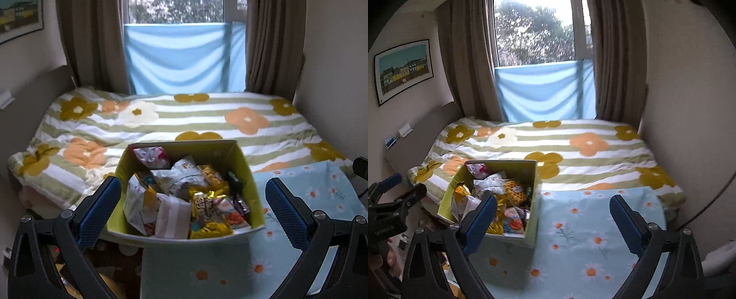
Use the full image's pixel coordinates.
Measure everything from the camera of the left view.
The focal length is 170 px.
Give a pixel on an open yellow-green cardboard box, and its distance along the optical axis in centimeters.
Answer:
(239,162), 42.3 centimeters

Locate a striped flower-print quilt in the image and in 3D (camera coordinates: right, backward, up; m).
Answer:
(166,123), at (-0.109, -1.060, 0.162)

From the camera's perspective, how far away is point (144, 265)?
1.073 ft

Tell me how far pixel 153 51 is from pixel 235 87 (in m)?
0.86

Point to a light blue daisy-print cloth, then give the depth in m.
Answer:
(319,190), 0.429 m

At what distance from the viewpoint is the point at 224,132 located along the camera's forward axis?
3.198 feet

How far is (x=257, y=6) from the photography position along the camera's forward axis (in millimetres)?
881

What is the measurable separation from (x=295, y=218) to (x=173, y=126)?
986 millimetres

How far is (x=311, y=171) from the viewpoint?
497 mm

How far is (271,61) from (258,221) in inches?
54.86

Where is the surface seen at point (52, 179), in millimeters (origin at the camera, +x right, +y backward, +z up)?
(-597, -604, -157)

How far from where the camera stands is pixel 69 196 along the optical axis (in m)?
0.63

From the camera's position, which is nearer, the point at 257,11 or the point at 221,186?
the point at 221,186

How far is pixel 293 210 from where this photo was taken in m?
0.07

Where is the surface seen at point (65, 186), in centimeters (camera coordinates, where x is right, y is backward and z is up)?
(-53.4, -63.0, -18.3)

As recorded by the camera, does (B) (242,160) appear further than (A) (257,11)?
No

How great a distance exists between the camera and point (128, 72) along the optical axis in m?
1.42

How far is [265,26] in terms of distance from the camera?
97.6cm

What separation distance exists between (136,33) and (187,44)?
473 mm
